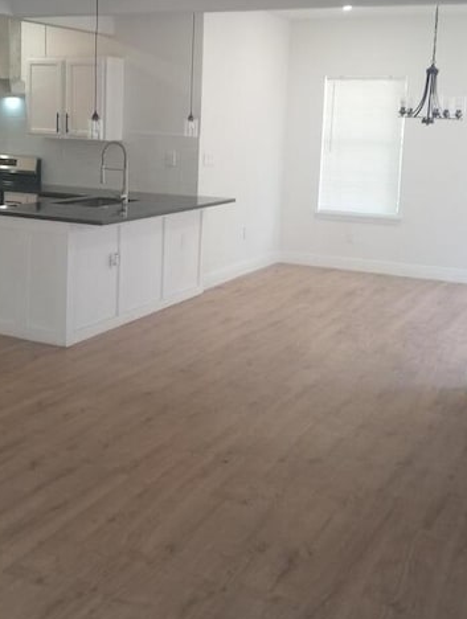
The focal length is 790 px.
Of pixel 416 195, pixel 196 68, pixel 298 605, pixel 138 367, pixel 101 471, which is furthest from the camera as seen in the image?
pixel 416 195

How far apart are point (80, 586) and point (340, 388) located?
2596 millimetres

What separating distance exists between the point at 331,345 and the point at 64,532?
323cm

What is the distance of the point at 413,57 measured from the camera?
8.28 m

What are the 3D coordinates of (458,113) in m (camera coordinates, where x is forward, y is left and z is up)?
(5.80, -1.64, 1.44)

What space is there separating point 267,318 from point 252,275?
180cm

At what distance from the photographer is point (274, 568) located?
9.85ft

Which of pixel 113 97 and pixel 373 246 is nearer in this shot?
pixel 113 97

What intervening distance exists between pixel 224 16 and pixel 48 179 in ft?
7.79

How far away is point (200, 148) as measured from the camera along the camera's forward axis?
281 inches

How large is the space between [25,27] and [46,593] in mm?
6199

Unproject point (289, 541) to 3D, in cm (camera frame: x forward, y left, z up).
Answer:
(319, -21, -90)

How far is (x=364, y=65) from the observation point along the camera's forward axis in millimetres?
8516

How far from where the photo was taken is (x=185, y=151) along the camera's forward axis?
7153mm

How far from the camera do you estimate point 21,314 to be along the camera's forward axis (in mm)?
5595

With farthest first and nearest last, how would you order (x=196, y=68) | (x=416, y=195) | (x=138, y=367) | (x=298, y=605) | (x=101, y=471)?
(x=416, y=195)
(x=196, y=68)
(x=138, y=367)
(x=101, y=471)
(x=298, y=605)

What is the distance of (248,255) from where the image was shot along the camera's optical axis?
336 inches

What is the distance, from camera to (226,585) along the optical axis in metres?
2.87

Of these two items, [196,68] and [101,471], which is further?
[196,68]

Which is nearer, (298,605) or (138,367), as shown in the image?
(298,605)

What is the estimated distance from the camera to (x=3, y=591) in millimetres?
2710

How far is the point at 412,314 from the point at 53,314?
3271 millimetres

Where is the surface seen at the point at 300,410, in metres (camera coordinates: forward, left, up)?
(4.62, -0.38, -0.57)
